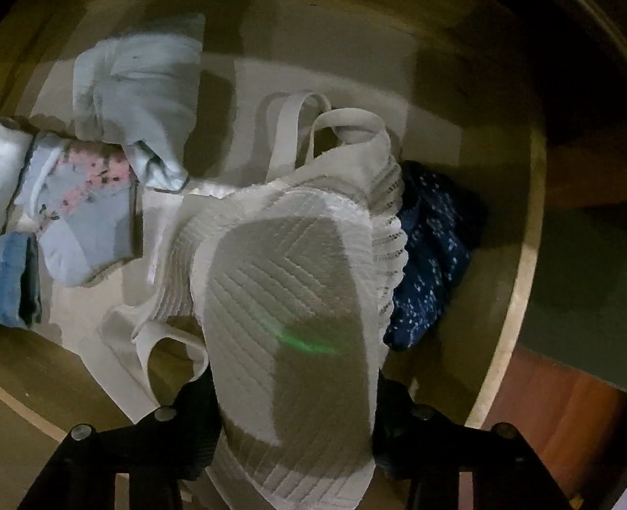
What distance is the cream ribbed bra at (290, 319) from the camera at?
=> It's roughly 8.0 centimetres from the lens.
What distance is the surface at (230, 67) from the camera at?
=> It's roughly 15.1 centimetres from the lens.
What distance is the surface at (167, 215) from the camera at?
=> It's roughly 14.9 centimetres from the lens.
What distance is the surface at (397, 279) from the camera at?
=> It's roughly 12.2 centimetres from the lens.
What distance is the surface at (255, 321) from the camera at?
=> It's roughly 8.1 centimetres from the lens.
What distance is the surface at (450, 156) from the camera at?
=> It's roughly 16.2 centimetres from the lens.
